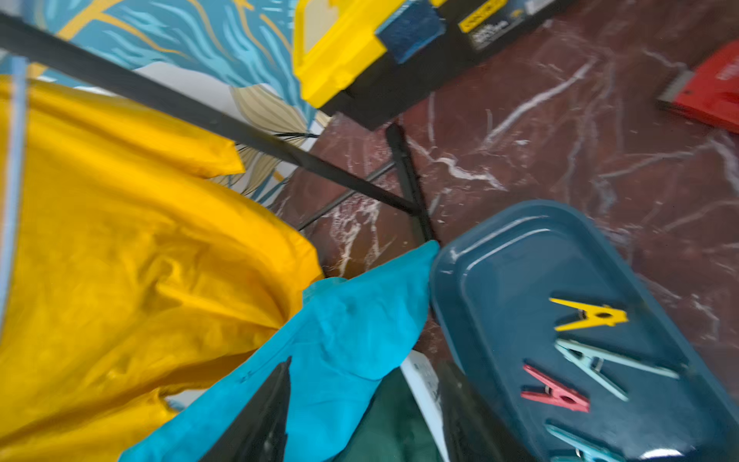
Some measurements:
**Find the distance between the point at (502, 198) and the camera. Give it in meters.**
~0.331 meters

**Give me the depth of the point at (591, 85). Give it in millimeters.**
~288 millimeters

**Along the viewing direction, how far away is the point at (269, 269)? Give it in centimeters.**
~53.5 centimeters

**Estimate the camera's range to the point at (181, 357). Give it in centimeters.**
~42.0 centimeters

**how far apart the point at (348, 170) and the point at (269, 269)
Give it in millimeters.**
~250 millimeters

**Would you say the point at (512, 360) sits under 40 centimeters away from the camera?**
yes

